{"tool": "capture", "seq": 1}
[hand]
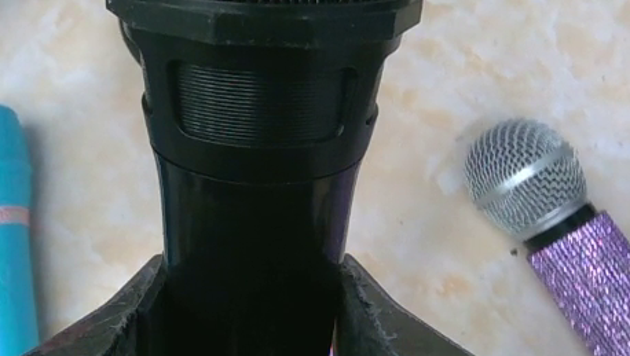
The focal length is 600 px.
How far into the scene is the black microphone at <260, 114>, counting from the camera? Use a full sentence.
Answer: The scene depth at the black microphone at <260, 114> is 8.9 centimetres.
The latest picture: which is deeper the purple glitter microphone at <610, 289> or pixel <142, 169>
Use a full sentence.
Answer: Between the purple glitter microphone at <610, 289> and pixel <142, 169>, the greater distance from the camera belongs to pixel <142, 169>.
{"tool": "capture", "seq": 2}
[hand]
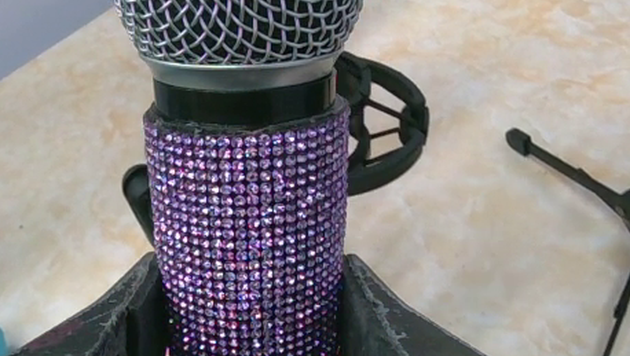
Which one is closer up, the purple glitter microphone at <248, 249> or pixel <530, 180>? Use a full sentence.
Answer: From the camera's viewpoint, the closer of the purple glitter microphone at <248, 249> and pixel <530, 180> is the purple glitter microphone at <248, 249>.
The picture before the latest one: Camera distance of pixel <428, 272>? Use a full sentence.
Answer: Along the camera's viewing axis, pixel <428, 272> is 30.8 centimetres out.
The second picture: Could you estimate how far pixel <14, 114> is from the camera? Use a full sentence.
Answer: The depth of pixel <14, 114> is 62.0 centimetres.
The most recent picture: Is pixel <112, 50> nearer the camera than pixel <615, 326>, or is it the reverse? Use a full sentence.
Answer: Of pixel <615, 326> and pixel <112, 50>, the one nearer the lens is pixel <615, 326>.
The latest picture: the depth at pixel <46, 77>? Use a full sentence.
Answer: The distance between the lens and pixel <46, 77> is 65.6 centimetres.
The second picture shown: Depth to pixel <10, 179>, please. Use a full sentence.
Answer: The photo places pixel <10, 179> at a depth of 54.8 centimetres.
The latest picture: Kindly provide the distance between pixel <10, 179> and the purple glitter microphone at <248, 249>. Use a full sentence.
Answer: The Euclidean distance from pixel <10, 179> to the purple glitter microphone at <248, 249> measures 52.3 centimetres.
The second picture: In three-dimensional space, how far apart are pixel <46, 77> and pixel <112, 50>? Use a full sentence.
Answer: The 3D distance between pixel <46, 77> and pixel <112, 50> comes to 8.1 centimetres.
